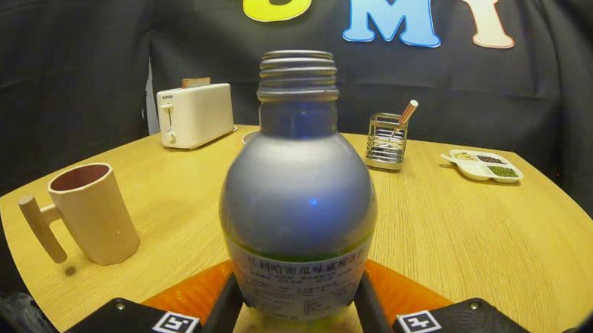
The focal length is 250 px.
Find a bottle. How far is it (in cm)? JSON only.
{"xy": [299, 192], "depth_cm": 7.5}
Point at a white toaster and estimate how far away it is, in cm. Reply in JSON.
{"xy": [195, 114], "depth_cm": 56.0}
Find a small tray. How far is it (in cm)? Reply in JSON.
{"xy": [477, 163], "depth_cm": 41.2}
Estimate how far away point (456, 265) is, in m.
0.199
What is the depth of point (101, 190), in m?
0.180
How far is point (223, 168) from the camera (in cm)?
46.7
